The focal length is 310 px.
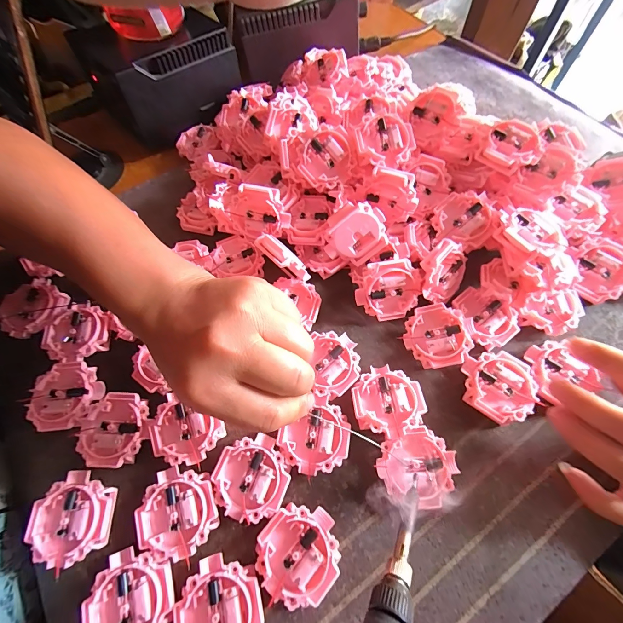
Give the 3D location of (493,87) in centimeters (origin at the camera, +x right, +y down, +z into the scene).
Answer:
(23.4, -28.9, 40.3)

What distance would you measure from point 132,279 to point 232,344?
0.09 meters

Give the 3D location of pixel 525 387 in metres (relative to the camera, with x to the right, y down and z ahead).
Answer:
(0.164, 0.058, 0.240)

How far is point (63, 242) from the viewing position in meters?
0.20

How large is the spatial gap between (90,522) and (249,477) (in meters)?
0.11

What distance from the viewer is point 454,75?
43.1 cm

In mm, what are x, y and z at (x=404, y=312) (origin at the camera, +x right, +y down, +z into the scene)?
(81, 1, 273)

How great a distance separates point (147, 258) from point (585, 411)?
0.961 ft

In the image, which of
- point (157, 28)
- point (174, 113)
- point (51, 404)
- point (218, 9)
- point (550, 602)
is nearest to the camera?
point (550, 602)

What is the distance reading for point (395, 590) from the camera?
5.80 inches

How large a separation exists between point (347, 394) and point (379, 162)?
19.9 centimetres

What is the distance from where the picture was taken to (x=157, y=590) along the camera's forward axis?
19.7 centimetres

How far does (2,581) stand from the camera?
0.720 feet

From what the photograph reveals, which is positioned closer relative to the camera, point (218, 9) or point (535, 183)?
point (535, 183)

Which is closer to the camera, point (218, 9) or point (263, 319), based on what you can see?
point (263, 319)

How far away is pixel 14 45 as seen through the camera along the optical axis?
0.825ft

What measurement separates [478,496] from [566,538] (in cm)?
5.9

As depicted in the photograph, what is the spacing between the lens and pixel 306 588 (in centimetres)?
19.5

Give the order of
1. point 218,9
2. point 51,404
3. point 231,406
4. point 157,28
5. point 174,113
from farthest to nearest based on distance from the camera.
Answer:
point 218,9 > point 174,113 > point 157,28 > point 51,404 > point 231,406

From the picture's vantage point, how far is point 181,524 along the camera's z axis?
209 mm

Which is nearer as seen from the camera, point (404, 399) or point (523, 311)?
point (404, 399)

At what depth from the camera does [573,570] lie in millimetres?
205

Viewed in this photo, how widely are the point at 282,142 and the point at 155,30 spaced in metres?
0.19
